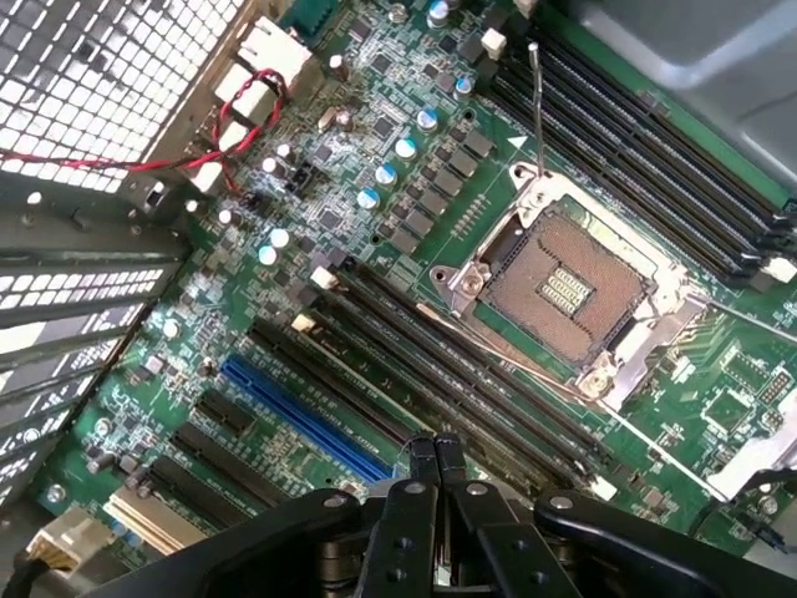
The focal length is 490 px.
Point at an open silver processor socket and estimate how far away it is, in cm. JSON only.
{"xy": [567, 292], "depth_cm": 21.4}
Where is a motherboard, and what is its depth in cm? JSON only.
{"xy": [361, 163], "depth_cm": 21.3}
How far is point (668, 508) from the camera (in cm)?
22.0
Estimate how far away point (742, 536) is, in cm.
22.0
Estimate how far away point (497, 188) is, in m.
0.212
